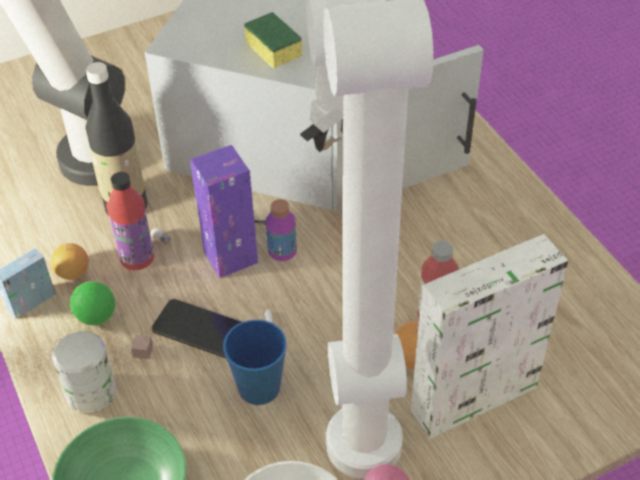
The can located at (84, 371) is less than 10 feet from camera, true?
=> yes
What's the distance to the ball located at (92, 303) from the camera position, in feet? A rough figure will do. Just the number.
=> 5
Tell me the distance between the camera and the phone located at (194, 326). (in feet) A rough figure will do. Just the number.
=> 5
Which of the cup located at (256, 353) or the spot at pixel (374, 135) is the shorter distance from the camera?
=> spot at pixel (374, 135)
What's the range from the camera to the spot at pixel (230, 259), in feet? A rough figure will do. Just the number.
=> 6
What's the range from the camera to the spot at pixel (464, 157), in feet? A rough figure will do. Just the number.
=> 6
